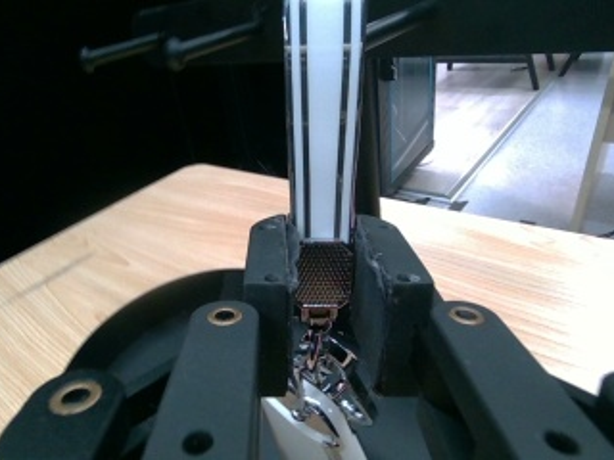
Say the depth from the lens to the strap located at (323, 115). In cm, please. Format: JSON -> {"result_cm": 8.5}
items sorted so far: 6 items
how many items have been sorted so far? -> 6 items have been sorted so far.
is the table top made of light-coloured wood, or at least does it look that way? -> yes, it has a light wood-grain look.
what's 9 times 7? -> it's 63
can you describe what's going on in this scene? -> a black gripper is holding a striped black and white strip with a metal end and some silver clips or rings hanging below it. behind it is a light wooden table with a round black object on it. a pale floor shows in the background at the upper right, and the upper left is very dark.
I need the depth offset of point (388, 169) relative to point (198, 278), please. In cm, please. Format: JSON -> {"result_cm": 141.0}
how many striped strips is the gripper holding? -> it's holding one striped strip.
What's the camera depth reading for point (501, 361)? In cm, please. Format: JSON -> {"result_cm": 6.3}
